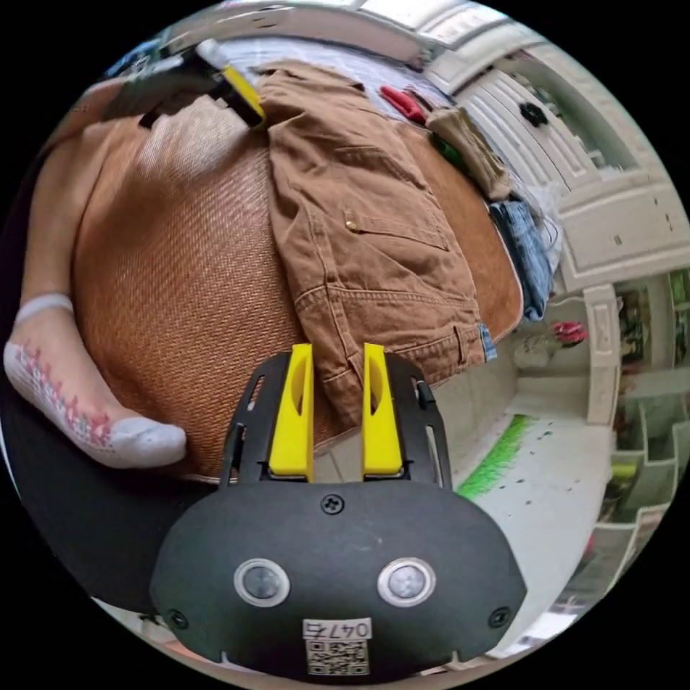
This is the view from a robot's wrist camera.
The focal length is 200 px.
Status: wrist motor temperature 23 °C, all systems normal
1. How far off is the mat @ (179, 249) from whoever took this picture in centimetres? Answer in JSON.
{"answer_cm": 19.8}
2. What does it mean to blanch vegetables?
Boil briefly, then cool in ice water
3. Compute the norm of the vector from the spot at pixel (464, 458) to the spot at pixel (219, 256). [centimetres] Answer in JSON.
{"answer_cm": 182.9}
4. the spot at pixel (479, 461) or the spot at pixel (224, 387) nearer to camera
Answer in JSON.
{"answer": "spot at pixel (224, 387)"}
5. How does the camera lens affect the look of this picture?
Round fisheye view with black corners
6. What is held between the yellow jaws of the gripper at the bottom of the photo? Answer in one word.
Nothing
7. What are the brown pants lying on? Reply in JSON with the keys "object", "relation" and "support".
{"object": "brown pants", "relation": "on", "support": "woven brown mat"}
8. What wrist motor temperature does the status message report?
23 °C
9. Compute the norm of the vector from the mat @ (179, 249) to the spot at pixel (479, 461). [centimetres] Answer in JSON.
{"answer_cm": 186.7}
